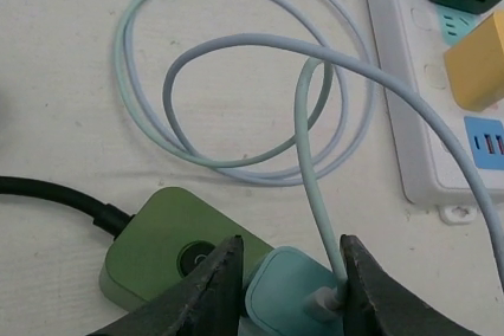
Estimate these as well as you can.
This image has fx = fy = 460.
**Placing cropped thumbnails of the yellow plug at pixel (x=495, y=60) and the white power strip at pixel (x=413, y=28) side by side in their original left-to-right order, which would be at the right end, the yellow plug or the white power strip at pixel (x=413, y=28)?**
the yellow plug

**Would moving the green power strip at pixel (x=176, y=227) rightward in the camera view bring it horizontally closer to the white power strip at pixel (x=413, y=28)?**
yes

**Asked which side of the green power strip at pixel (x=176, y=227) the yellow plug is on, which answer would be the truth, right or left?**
right

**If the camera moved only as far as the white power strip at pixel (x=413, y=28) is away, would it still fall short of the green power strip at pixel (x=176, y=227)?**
no

